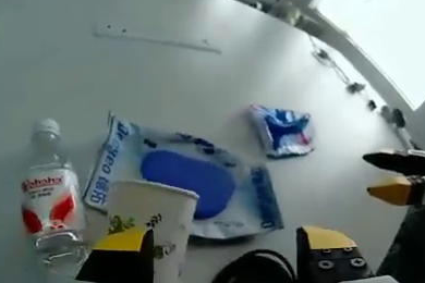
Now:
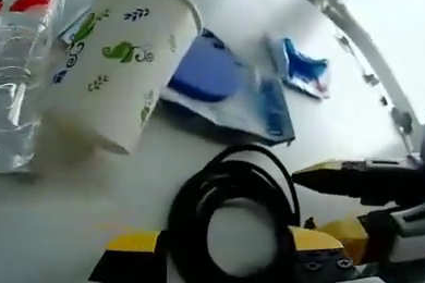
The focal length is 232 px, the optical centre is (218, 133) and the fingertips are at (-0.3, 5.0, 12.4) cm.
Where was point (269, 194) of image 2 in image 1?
[272, 273]
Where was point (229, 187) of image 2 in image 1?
[241, 279]
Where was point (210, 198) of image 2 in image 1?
out of view
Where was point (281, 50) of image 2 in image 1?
[264, 126]
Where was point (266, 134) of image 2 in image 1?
[261, 229]
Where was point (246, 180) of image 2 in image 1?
[253, 270]
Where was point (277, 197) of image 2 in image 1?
[278, 274]
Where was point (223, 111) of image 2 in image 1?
[225, 221]
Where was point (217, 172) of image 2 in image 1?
[231, 272]
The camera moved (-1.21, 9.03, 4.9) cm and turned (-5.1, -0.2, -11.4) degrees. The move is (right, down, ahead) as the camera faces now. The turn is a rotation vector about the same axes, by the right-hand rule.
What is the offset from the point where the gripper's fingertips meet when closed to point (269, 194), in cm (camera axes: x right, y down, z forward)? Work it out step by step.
Match in image 1: (272, 273)
Lens distortion: too large to triangulate
Depth by eye ≈ 17.6 cm
Right of the camera ≈ 4.1 cm
Down from the camera ≈ 4.8 cm
Offset = (right, down, depth) - fingertips = (4.1, 4.8, 17.6) - (-0.3, 5.0, 12.4) = (4.4, -0.2, 5.2) cm
Between the fingers? no
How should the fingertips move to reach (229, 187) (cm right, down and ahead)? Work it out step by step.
Match in image 1: (241, 279)
Lens distortion: too large to triangulate
Depth by eye ≈ 16.0 cm
Right of the camera = (x - centre x) × depth / focal length = (229 - 218) × 16.0 / 232 = 0.8 cm
Down from the camera = (y - centre y) × depth / focal length = (187 - 133) × 16.0 / 232 = 3.7 cm
Offset = (right, down, depth) - fingertips = (0.8, 3.7, 16.0) - (-0.3, 5.0, 12.4) = (1.1, -1.3, 3.6) cm
Between the fingers? no
